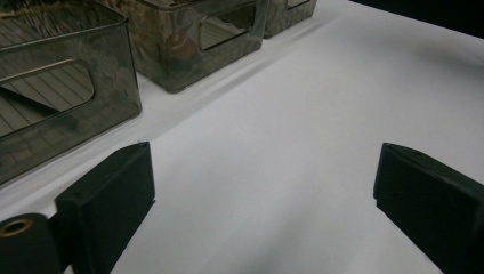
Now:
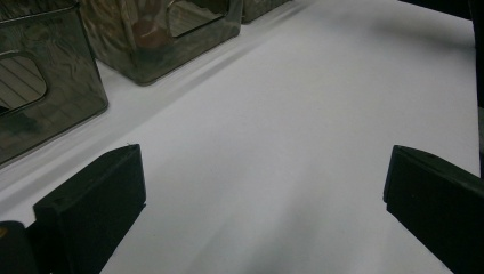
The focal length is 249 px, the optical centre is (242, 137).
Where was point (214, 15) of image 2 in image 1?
[237, 30]
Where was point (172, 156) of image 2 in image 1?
[200, 160]
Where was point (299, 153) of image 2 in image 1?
[318, 162]
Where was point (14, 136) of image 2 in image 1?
[62, 134]
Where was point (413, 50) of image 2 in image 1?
[430, 67]
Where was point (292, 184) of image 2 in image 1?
[312, 190]
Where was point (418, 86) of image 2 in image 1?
[434, 102]
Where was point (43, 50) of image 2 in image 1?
[95, 59]
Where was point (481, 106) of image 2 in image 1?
out of view
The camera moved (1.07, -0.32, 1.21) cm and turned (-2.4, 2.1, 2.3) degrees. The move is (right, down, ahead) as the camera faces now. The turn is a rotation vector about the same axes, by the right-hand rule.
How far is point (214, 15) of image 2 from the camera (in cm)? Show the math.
In image 1: (237, 30)
Lens distortion: small
Without the rotation = (237, 30) rotated by (2.4, -2.1, -2.3) degrees = (223, 18)
Disparity in x = 223 - 214 = 9 px, too small to triangulate
Depth ≈ 31.2 cm
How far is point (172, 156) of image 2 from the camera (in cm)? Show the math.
In image 1: (200, 160)
Lens distortion: small
Without the rotation = (200, 160) rotated by (2.4, -2.1, -2.3) degrees = (191, 151)
Disparity in x = 191 - 172 = 19 px
Pixels from centre = 191 - 242 = -51 px
Depth = (focal length * move right - pixels from centre * move ahead) / disparity = (249 * 1.07 - (-51) * 1.21) / 19 = (266.43 - (-61.71)) / 19 = 328.14 / 19 = 17.3 cm
